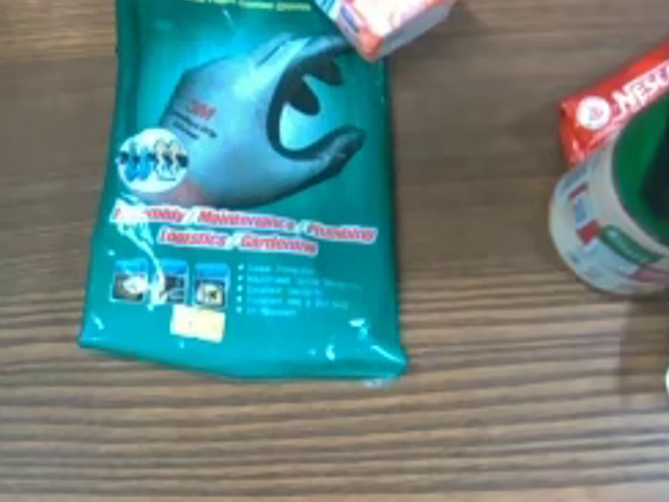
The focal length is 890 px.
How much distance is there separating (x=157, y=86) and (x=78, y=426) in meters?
0.157

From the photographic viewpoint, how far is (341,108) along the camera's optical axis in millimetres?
420

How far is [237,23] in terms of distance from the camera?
422mm

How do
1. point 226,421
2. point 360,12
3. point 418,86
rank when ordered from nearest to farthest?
1. point 226,421
2. point 360,12
3. point 418,86

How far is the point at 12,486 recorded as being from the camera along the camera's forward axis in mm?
355

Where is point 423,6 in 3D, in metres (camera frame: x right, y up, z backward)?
(0.037, 0.107, -0.420)

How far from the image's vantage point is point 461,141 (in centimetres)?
44.6

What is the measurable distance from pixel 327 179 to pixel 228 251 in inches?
2.22

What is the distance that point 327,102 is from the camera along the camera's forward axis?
0.418 metres

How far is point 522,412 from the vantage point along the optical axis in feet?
1.344

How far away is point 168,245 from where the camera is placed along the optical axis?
0.377 metres

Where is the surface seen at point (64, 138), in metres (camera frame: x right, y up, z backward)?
(-0.127, 0.054, -0.409)

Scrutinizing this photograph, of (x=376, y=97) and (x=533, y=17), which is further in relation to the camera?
(x=533, y=17)

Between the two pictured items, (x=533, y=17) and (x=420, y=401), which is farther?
(x=533, y=17)

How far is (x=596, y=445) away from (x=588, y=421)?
0.036 ft

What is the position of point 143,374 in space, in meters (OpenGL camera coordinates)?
(-0.083, -0.054, -0.381)

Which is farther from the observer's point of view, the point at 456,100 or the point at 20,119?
the point at 456,100

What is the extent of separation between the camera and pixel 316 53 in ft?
1.392

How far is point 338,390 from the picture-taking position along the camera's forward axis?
39.6 cm

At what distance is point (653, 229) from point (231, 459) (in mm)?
187

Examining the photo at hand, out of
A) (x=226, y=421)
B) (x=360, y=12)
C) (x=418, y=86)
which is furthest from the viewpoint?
(x=418, y=86)

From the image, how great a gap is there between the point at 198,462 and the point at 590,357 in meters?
0.180

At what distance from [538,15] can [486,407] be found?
0.199 meters
